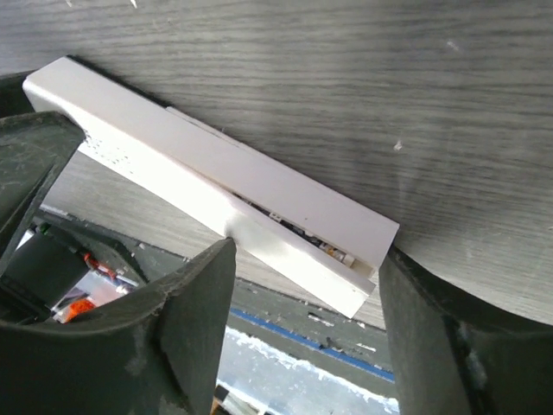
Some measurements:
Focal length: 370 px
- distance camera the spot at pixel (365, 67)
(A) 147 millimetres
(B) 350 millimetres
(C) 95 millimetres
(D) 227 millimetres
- C
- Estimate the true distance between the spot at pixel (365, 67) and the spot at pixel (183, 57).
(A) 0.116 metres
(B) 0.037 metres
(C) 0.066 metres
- C
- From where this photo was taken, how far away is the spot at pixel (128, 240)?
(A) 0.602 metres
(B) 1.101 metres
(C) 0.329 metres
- C
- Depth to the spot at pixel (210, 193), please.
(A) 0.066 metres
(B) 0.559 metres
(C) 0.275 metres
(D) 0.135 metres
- D
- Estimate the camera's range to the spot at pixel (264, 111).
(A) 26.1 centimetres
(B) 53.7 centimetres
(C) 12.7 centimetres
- C
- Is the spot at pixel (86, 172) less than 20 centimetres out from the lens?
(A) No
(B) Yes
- A
